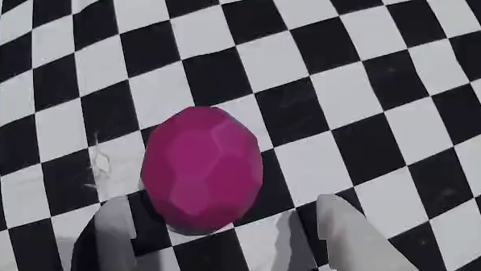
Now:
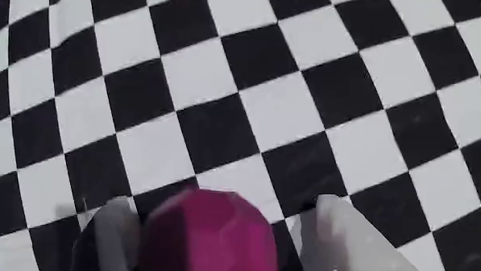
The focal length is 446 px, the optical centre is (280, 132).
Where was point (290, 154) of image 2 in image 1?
[279, 95]
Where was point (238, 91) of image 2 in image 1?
[235, 45]
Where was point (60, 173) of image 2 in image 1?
[75, 113]
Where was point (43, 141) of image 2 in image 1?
[61, 88]
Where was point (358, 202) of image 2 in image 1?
[338, 137]
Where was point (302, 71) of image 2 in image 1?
[290, 30]
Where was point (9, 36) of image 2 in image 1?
[33, 6]
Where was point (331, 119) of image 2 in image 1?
[315, 68]
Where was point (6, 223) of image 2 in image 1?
[21, 159]
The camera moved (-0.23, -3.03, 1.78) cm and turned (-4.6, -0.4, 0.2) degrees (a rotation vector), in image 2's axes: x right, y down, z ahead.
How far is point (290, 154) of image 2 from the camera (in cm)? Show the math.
Match in image 1: (279, 95)
Lens distortion: small
With the camera's turn undone = (279, 95) rotated by (4.6, 0.4, -0.2) degrees = (282, 59)
Disparity in y = 59 - 154 = -95 px
Pixels from centre = 59 - 132 = -73 px
Depth = (focal length * move down - pixels from centre * move ahead) / disparity = (446 * (-3.03) - (-73) * 1.78) / (-95) = (-1351.38 - (-129.94)) / (-95) = -1221.44 / (-95) = 12.9 cm
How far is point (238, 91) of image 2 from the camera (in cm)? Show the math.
Match in image 1: (235, 45)
Lens distortion: small
With the camera's turn undone = (235, 45) rotated by (4.6, 0.4, -0.2) degrees = (237, 7)
Disparity in y = 7 - 91 = -84 px
Pixels from centre = 7 - 132 = -125 px
Depth = (focal length * move down - pixels from centre * move ahead) / disparity = (446 * (-3.03) - (-125) * 1.78) / (-84) = (-1351.38 - (-222.5)) / (-84) = -1128.88 / (-84) = 13.4 cm
